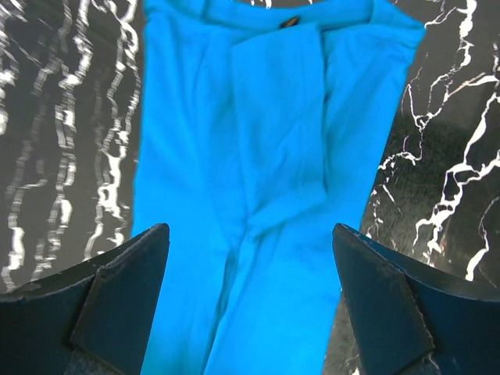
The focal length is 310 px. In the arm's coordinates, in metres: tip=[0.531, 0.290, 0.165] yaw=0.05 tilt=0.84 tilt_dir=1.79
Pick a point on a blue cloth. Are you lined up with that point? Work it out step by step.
Blue cloth: at (268, 119)
Spot straight below the gripper: (278, 205)
Error right in the image ≈ -0.008 m
Error up in the image ≈ 0.078 m
Image right, in the arm's axes = (cos(yaw), sin(yaw)) = (cos(0.05), sin(0.05)) = (0.999, 0.050)
Image up, in the arm's axes = (-sin(yaw), cos(yaw)) = (-0.050, 0.999)
Move = error right × image right + error up × image up = -0.008 × (0.999, 0.050) + 0.078 × (-0.050, 0.999) = (-0.012, 0.078) m
Goal = tip + move = (0.531, 0.290) + (-0.012, 0.078) = (0.519, 0.368) m
Length of the move = √((-0.012)² + 0.078²) = 0.079 m
Lined up (within 0.02 m)? 0.079 ≥ 0.02, so no
